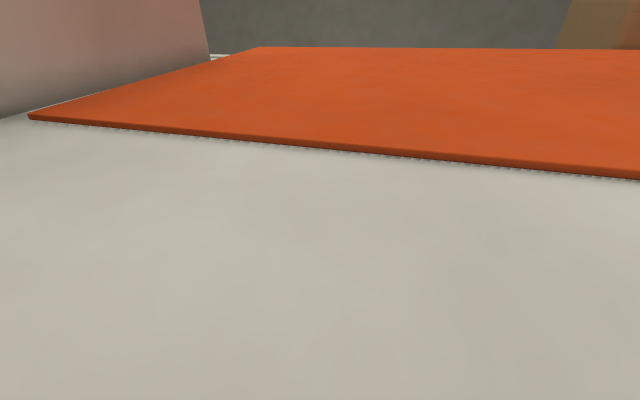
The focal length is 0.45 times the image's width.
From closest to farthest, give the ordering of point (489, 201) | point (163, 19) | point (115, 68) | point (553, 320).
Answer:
point (553, 320)
point (489, 201)
point (115, 68)
point (163, 19)

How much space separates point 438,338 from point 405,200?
9.1cm

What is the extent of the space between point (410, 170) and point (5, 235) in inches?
9.65

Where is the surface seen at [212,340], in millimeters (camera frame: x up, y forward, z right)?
(-51, 109, -39)

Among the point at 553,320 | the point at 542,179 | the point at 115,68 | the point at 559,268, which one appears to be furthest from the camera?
the point at 115,68

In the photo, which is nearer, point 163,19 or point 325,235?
point 325,235

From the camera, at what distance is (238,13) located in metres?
6.425

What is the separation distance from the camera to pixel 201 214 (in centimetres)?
17.5

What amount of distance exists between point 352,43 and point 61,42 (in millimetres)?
6496

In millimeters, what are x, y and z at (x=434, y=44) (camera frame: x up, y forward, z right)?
(2947, 5682, 2170)

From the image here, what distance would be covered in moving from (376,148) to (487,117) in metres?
0.127

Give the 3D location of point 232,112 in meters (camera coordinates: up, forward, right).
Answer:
(0.092, 0.316, -0.092)

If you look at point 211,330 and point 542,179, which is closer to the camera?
point 211,330

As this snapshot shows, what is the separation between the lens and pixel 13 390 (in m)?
0.096

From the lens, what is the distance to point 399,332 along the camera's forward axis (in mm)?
109

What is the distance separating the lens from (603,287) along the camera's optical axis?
0.407 feet

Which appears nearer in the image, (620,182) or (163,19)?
(620,182)

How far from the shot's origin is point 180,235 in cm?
16.0

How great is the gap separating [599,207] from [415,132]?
0.427 ft

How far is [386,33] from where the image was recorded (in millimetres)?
5818

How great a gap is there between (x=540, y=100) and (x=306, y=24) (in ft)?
22.352

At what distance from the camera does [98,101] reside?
0.369m

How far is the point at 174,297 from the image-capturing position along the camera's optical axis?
12.5 cm
